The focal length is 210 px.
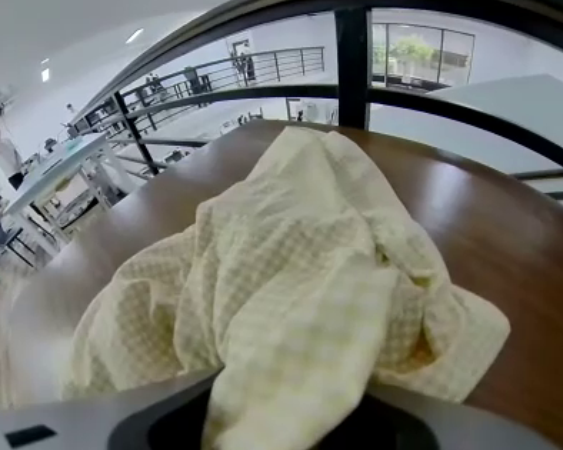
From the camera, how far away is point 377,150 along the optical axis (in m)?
0.30

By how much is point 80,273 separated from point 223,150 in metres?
0.30

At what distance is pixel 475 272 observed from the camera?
14.3 cm

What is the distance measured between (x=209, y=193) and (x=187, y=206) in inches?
1.30

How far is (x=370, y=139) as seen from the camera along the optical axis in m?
0.34

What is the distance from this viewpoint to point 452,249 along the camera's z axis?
6.42 inches

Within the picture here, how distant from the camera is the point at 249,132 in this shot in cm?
43.4

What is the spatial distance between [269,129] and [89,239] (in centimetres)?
37.5

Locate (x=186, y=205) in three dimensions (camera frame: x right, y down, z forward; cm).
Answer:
(-12.5, -2.9, 27.5)

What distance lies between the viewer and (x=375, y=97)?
0.38m

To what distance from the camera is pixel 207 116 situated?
4.59 metres

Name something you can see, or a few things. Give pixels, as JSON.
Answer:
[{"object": "yellow cloth", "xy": [303, 262]}]

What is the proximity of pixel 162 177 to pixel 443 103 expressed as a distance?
501 mm

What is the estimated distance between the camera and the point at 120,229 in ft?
0.87

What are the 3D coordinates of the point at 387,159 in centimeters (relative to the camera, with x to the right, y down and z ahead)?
(14.4, -9.3, 28.1)
